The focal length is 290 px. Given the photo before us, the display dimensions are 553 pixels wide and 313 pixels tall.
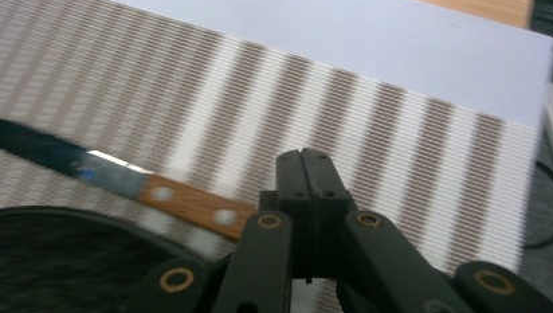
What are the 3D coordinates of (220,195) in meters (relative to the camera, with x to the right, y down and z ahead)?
(-0.024, 0.017, 0.125)

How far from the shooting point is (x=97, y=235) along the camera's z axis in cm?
10.1

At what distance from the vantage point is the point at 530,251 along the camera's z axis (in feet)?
0.40

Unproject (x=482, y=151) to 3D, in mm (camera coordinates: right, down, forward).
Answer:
(91, -2, 129)

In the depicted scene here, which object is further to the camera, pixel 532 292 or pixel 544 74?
pixel 544 74

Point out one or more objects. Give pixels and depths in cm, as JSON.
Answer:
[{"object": "dark round plate", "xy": [63, 263], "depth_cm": 10.3}, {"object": "wooden-handled steel knife", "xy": [191, 203], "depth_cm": 11.5}]

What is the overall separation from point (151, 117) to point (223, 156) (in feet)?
0.13

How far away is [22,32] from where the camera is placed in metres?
0.14

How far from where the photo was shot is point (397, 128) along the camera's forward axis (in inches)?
5.17

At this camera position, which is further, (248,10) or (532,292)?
(248,10)

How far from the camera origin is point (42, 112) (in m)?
0.13

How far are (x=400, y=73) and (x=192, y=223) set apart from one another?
0.12 metres

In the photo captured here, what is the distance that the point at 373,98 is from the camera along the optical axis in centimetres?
13.5

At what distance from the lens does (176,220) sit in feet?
0.40

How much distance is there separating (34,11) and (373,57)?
172mm

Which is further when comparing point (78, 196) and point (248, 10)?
point (248, 10)

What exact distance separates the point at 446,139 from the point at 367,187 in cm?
4.3

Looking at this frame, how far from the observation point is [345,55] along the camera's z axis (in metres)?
0.14
